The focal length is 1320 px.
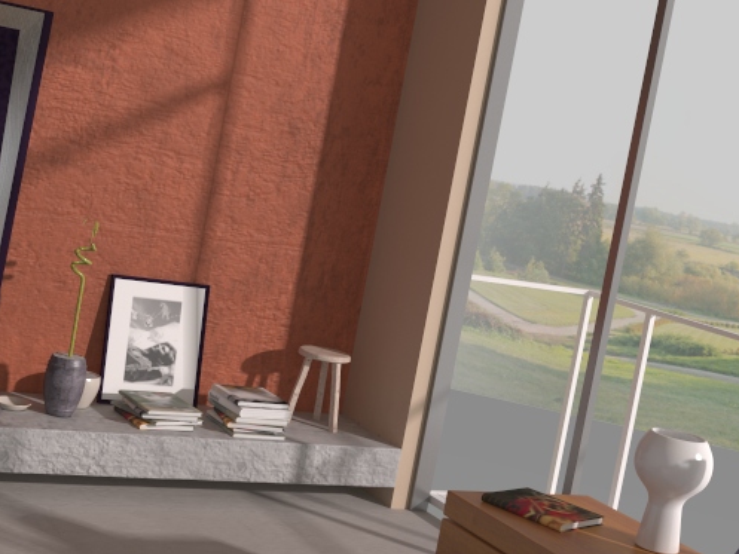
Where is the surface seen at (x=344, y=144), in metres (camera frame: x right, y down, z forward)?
(-0.12, -0.62, 6.14)

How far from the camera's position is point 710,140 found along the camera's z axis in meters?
21.9

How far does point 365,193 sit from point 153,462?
1.69 meters

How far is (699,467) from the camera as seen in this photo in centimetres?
379

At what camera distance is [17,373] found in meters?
5.58

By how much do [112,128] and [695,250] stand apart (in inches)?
700

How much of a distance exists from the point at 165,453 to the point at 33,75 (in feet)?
5.23

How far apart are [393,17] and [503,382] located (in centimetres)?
1708

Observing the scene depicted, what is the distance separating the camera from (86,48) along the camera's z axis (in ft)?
18.0

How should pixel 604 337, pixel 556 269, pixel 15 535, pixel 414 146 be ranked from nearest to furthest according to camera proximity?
pixel 15 535 → pixel 604 337 → pixel 414 146 → pixel 556 269

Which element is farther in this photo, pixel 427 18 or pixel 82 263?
pixel 427 18

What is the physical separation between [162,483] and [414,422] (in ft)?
3.71

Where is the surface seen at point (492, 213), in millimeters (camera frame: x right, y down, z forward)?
(2118, -1104, 22655)

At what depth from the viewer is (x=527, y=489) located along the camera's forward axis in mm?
4223

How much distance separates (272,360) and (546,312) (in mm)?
16807

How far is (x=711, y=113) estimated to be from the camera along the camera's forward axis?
21.9 meters

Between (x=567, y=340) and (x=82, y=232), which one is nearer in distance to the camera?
(x=82, y=232)

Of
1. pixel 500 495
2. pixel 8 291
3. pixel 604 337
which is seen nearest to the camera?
pixel 500 495

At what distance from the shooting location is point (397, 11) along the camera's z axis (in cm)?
615

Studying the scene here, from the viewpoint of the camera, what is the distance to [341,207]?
20.3ft

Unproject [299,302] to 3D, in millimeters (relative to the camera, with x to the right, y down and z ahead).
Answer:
(-327, 116, 6174)

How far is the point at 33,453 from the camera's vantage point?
5.07 meters

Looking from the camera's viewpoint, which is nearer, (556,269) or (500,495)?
(500,495)
